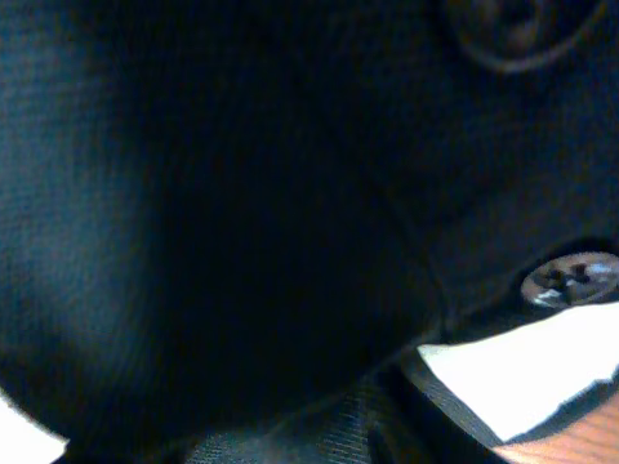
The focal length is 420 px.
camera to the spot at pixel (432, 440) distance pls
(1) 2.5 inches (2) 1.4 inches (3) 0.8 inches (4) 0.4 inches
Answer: 1
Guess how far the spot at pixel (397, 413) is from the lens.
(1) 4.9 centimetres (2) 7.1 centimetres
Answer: 2
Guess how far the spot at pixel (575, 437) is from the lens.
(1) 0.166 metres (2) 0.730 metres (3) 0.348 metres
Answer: 1
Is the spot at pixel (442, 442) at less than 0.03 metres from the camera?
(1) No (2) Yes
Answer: 1
